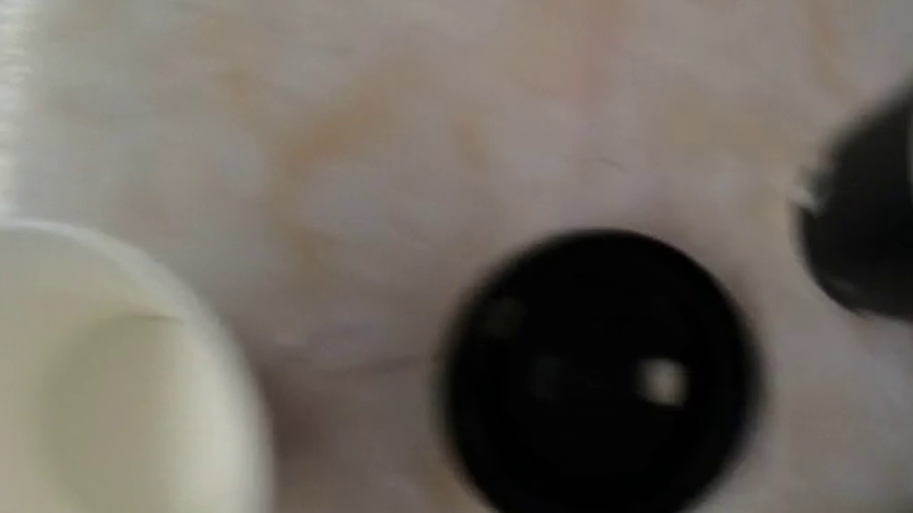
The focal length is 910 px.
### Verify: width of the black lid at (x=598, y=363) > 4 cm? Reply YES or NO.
YES

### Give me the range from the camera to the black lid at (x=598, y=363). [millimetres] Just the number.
271

